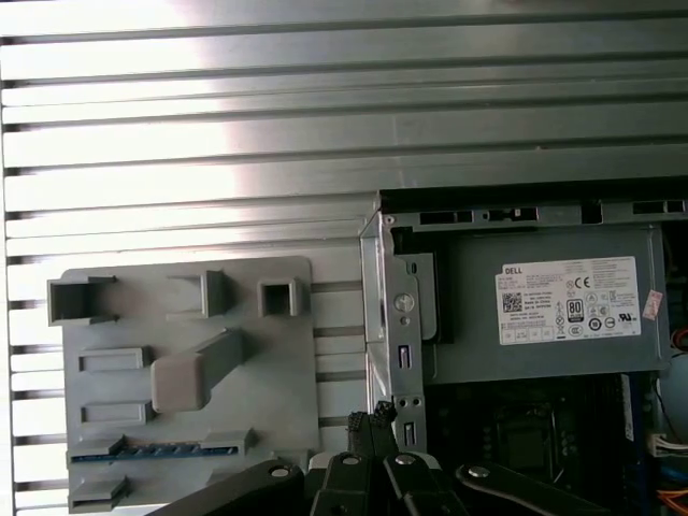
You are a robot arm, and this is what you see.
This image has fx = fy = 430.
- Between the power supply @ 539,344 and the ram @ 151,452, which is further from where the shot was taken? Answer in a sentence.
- When the ram @ 151,452 and the power supply @ 539,344 are compared by camera distance, the farther is the ram.
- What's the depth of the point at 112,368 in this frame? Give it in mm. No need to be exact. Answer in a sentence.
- The camera depth at the point at 112,368 is 360 millimeters.
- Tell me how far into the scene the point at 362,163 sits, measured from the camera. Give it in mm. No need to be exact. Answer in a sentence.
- The point at 362,163 sits 385 millimeters from the camera.
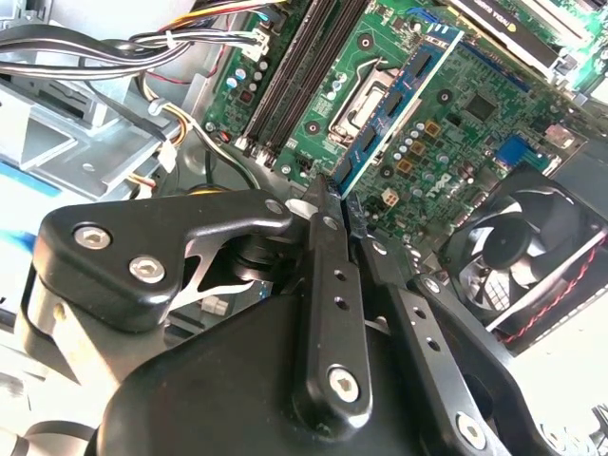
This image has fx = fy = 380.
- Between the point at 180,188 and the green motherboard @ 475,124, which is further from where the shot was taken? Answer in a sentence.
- When the green motherboard @ 475,124 and the point at 180,188 are compared by camera distance, the farther is the point at 180,188.
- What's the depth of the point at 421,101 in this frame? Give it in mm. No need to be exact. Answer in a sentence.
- The camera depth at the point at 421,101 is 290 millimeters.
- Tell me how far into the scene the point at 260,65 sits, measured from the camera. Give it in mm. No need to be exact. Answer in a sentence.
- The point at 260,65 sits 275 millimeters from the camera.
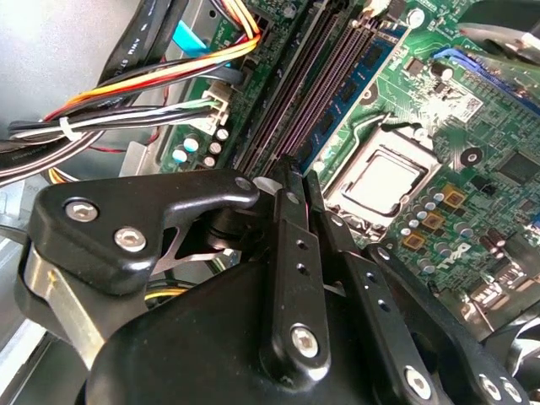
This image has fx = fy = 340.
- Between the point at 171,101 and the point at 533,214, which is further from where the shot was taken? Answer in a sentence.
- When the point at 533,214 and the point at 171,101 are compared by camera distance, the farther is the point at 533,214.
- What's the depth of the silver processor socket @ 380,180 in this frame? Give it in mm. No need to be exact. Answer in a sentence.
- The camera depth at the silver processor socket @ 380,180 is 192 millimeters.
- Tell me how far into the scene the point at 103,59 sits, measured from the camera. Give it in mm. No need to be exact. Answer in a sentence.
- The point at 103,59 sits 179 millimeters from the camera.
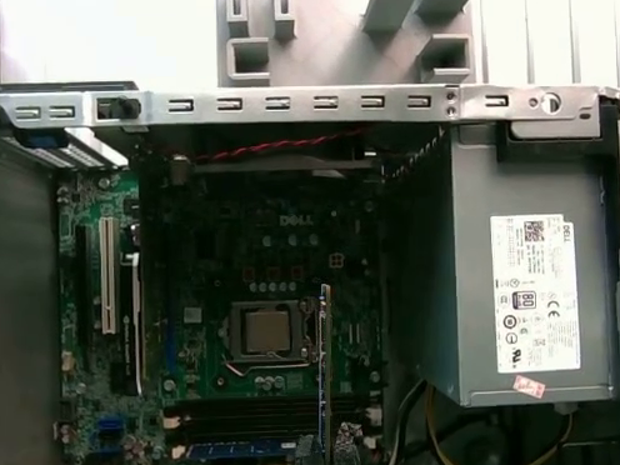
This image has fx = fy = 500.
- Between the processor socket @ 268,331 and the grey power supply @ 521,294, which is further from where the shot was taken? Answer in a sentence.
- When the grey power supply @ 521,294 and the processor socket @ 268,331 are compared by camera distance, the farther is the processor socket.
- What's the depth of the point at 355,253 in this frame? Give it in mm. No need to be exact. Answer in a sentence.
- The camera depth at the point at 355,253 is 386 millimeters.
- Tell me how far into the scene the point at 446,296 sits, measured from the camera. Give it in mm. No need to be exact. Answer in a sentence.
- The point at 446,296 sits 260 millimeters from the camera.
